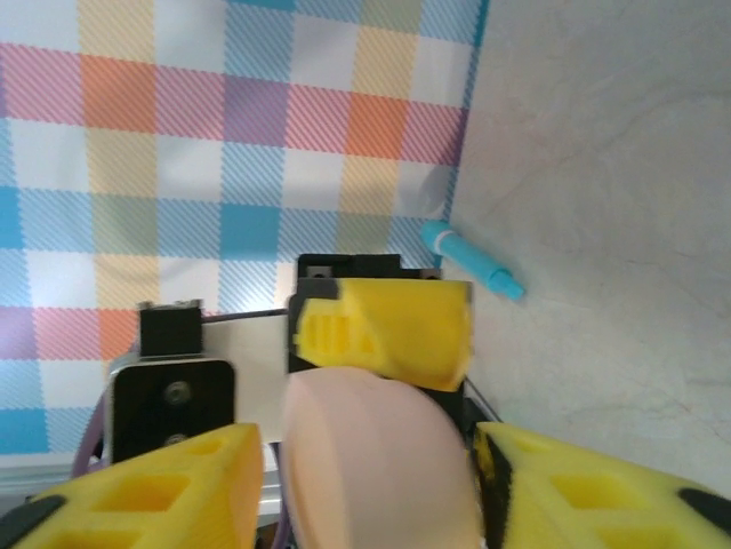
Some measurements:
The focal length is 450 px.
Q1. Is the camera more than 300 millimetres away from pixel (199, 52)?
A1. yes

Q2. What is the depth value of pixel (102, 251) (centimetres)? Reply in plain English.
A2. Along the camera's viewing axis, pixel (102, 251) is 64.1 centimetres out.

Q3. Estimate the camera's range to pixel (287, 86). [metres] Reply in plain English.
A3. From the lens, pixel (287, 86) is about 0.622 metres away.

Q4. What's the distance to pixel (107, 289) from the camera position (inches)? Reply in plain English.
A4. Pixel (107, 289) lies at roughly 26.0 inches from the camera.

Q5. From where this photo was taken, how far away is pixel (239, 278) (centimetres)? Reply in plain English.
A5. The z-distance from the camera to pixel (239, 278) is 69.7 centimetres.

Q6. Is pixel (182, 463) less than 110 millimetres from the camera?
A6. yes

